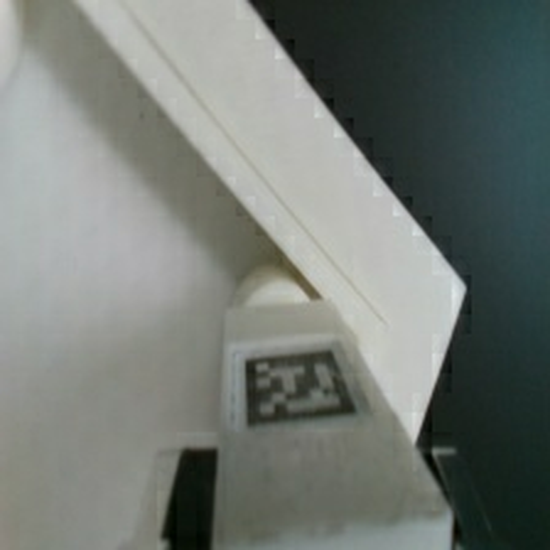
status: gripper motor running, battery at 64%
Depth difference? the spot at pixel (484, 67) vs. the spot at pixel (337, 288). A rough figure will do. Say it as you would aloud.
Thirty-four millimetres
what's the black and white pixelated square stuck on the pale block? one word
Marker
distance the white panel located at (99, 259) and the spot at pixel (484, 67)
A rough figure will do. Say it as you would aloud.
One hundred fifty-one millimetres
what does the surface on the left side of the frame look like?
Plain, pale, off-white surface
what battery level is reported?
The battery is at 64%.
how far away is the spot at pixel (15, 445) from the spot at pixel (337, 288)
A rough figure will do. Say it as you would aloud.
One hundred fifteen millimetres
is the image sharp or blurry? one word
Blurry
